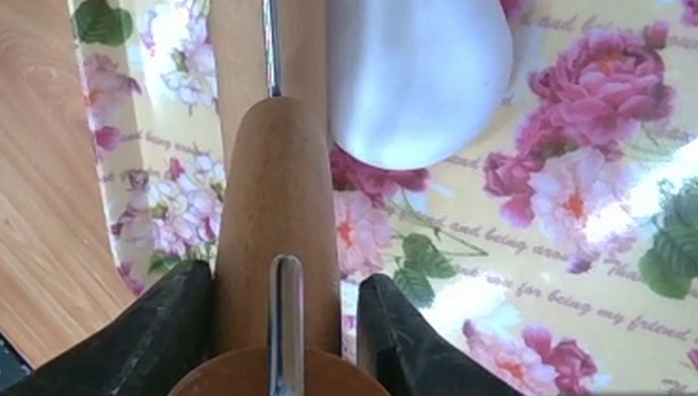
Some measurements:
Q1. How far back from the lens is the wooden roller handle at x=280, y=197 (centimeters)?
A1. 14.4

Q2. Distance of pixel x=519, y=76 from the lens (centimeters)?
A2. 21.8

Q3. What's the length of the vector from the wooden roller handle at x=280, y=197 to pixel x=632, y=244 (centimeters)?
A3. 12.0

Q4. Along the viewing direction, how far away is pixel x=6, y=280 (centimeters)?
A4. 40.9

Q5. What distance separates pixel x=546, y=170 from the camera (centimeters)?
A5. 22.6

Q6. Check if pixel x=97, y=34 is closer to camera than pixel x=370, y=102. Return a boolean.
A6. False

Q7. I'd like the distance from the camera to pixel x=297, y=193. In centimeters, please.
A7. 14.6

